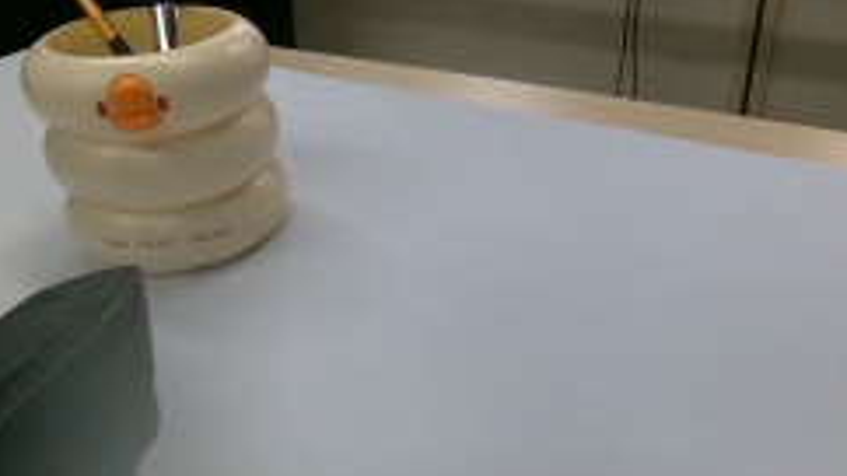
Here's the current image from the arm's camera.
**Determine whether the holder at column 169, row 138 is narrower than 5 cm. (Y/N)**
N

